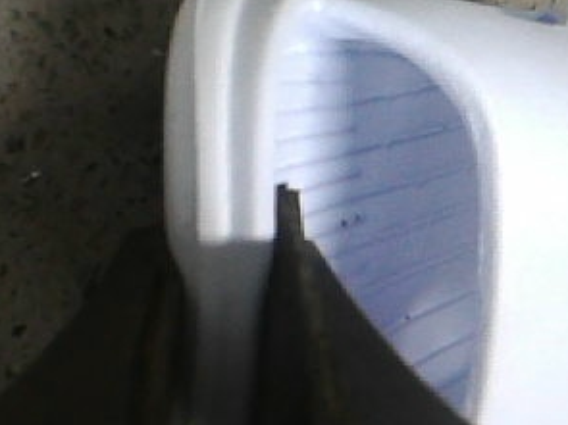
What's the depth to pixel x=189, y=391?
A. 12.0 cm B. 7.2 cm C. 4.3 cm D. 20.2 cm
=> A.
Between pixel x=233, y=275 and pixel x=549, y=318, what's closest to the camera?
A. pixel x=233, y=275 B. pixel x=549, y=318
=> A.
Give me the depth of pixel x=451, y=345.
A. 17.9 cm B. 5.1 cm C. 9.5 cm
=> A.
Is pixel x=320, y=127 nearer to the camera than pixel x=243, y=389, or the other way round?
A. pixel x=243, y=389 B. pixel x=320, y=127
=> A.
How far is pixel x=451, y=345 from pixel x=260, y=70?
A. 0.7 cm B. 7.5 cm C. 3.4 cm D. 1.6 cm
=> B.
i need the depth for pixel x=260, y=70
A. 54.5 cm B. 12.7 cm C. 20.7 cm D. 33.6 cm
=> B.
